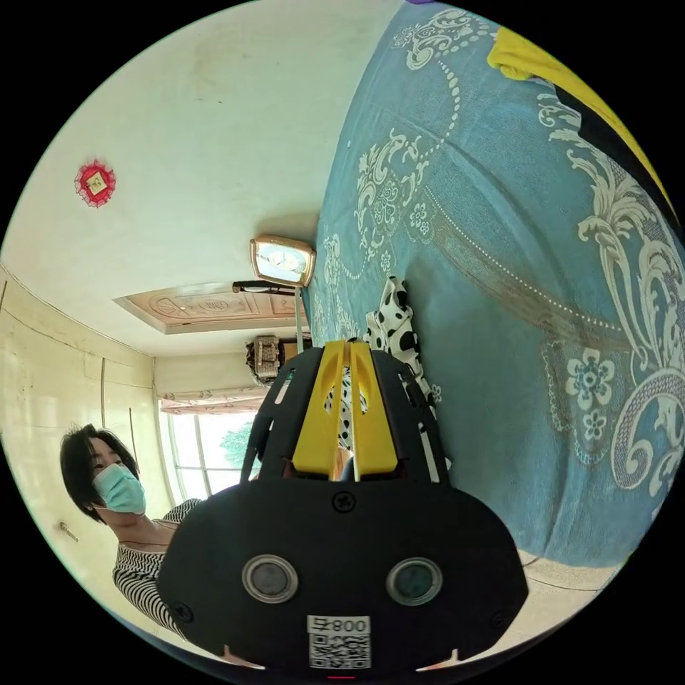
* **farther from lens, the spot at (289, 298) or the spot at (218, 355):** The spot at (218, 355).
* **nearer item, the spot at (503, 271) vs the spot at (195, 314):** The spot at (503, 271).
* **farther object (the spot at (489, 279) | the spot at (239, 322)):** The spot at (239, 322).
